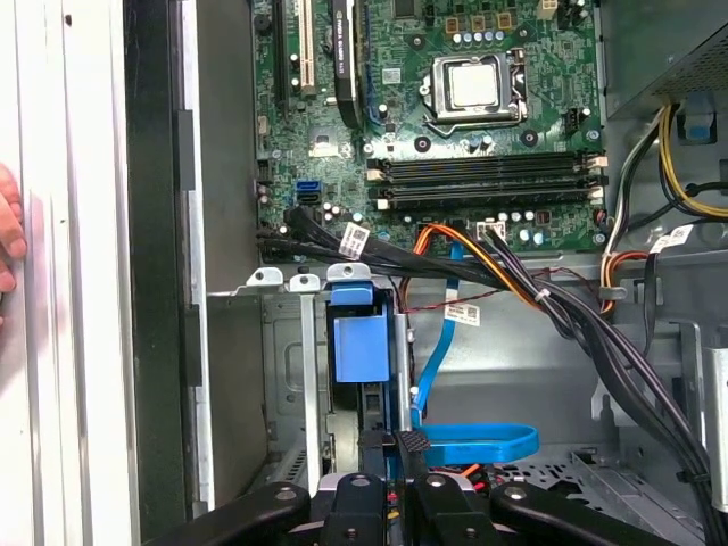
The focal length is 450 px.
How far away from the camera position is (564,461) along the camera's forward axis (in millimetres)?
319

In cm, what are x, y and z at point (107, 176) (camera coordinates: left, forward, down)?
(20.6, 36.1, -8.3)

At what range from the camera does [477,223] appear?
297 mm

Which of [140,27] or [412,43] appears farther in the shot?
[412,43]

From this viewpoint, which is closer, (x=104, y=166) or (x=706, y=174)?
(x=706, y=174)

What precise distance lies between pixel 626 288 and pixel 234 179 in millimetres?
253

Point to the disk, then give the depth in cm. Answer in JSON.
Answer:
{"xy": [354, 346], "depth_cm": 18.2}

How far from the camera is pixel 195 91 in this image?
178 millimetres

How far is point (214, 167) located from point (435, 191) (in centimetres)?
14.8

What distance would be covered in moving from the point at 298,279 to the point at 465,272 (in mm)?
120

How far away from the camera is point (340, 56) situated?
0.842 ft

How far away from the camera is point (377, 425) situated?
18.6 cm

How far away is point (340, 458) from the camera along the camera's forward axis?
0.185m

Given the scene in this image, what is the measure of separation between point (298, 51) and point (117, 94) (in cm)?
15.8

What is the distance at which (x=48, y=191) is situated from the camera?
36.3cm

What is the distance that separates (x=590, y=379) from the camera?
0.328 meters

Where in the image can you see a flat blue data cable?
(477, 440)

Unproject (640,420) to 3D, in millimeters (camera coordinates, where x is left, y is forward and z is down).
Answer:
(-129, 206, 65)

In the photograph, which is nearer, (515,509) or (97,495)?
(515,509)
